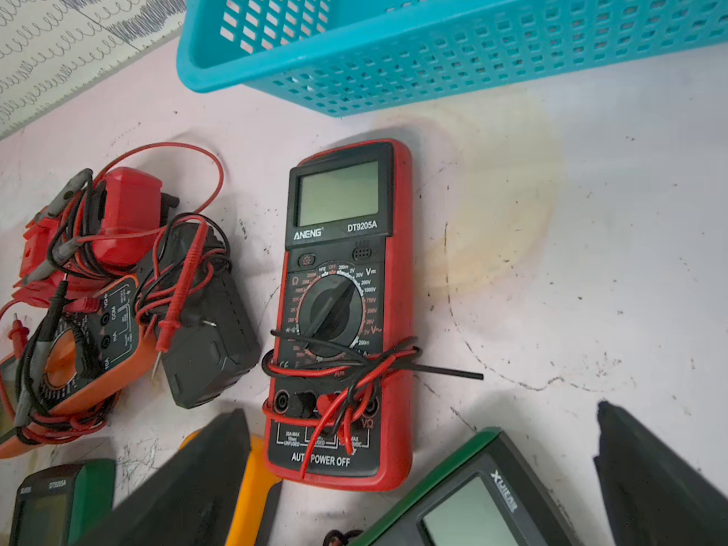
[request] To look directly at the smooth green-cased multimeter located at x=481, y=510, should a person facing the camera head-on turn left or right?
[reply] Left
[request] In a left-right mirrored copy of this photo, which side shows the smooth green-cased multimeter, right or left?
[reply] Left
